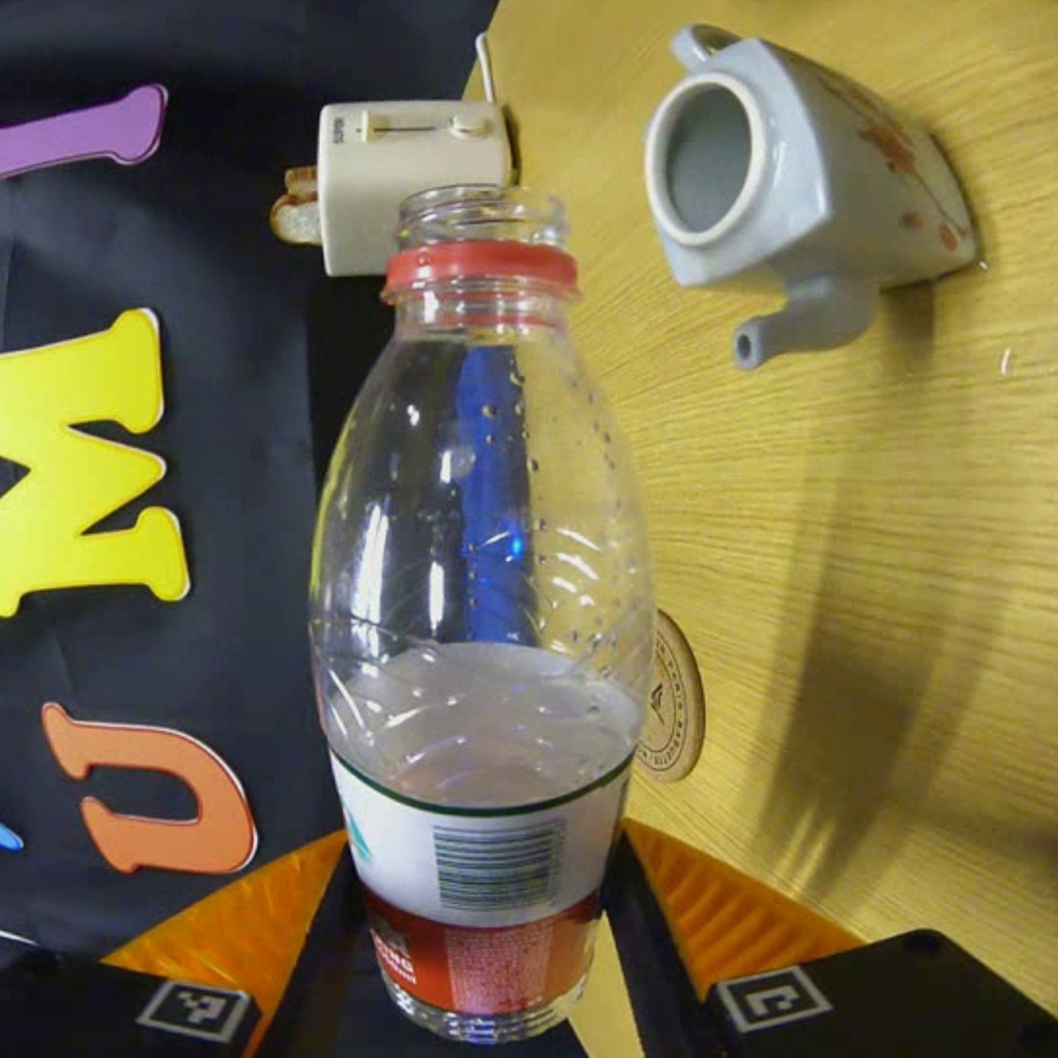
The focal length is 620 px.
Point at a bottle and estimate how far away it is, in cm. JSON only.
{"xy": [480, 546], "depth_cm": 8.6}
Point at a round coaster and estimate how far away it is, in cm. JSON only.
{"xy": [671, 731], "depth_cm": 31.5}
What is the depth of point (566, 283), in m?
0.09
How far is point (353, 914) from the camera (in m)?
0.11
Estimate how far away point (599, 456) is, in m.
0.09
